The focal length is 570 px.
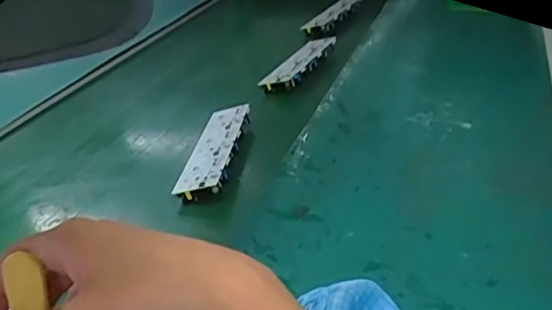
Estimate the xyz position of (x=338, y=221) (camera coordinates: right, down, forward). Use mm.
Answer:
(72, 76, 656)

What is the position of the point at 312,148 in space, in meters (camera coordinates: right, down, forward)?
(0.052, -0.010, 0.801)

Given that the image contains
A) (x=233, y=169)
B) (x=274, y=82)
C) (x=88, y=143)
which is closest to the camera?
(x=233, y=169)

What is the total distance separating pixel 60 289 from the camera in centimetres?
32.1

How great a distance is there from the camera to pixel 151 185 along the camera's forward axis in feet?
2.53

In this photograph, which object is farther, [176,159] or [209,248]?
[176,159]

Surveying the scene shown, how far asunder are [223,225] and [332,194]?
13.9 centimetres

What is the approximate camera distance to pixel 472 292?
1.778ft

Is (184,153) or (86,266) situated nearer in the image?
(86,266)

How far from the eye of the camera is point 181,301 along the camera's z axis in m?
0.27

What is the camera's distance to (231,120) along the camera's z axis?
2.913 feet

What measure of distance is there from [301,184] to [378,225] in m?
0.13

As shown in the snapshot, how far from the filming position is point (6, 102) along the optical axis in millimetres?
1111

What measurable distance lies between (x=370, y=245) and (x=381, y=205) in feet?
0.28

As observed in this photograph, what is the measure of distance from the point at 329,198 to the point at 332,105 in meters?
0.26

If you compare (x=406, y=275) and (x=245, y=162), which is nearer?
(x=406, y=275)

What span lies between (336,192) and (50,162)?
0.45m

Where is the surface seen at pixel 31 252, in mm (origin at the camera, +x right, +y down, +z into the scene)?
(-132, 53, 309)

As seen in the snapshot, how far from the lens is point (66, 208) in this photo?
2.431 ft

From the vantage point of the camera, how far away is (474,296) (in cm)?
53.9

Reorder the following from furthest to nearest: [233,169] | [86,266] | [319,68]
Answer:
[319,68] → [233,169] → [86,266]

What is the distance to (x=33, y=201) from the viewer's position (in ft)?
2.52

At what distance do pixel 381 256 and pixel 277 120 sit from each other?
51.0 cm
